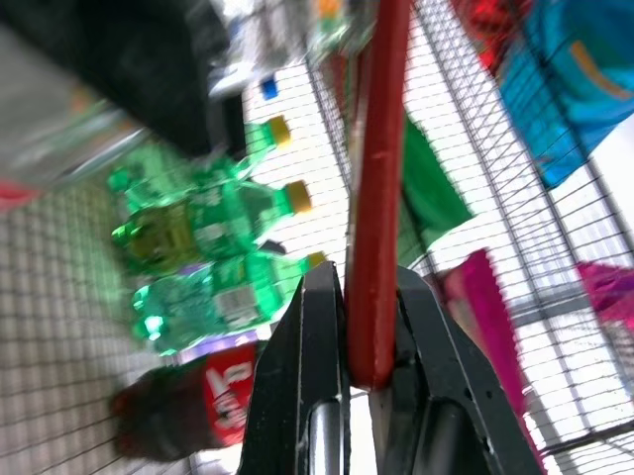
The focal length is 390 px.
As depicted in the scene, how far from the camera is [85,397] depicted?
0.761 ft

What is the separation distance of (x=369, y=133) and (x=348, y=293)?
2.6cm

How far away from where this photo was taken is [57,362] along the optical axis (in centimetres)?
21.6

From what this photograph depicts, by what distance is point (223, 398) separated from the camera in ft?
0.759

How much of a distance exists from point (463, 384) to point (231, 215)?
26.7cm

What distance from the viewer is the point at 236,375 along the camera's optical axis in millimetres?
236

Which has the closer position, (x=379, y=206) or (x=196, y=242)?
(x=379, y=206)

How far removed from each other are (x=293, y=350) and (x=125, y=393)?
242 mm

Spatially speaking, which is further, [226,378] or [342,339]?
[226,378]

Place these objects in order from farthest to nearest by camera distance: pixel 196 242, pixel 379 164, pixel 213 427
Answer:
pixel 196 242 → pixel 213 427 → pixel 379 164

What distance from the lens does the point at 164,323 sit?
11.71 inches

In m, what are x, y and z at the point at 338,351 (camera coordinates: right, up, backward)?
(0.004, -0.019, -0.066)

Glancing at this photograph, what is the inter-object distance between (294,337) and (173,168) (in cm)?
29.0

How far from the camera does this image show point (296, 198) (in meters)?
0.323

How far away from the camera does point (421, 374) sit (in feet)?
0.205

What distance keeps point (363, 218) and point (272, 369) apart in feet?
0.094

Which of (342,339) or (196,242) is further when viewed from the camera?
(196,242)

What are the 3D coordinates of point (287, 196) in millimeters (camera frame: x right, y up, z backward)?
(-20, 34, -323)

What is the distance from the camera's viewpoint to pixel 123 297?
0.994 ft

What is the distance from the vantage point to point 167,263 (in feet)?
1.006

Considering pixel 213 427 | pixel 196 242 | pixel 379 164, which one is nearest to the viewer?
pixel 379 164

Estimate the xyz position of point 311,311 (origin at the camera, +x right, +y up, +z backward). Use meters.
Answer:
(0.000, -0.014, -0.074)
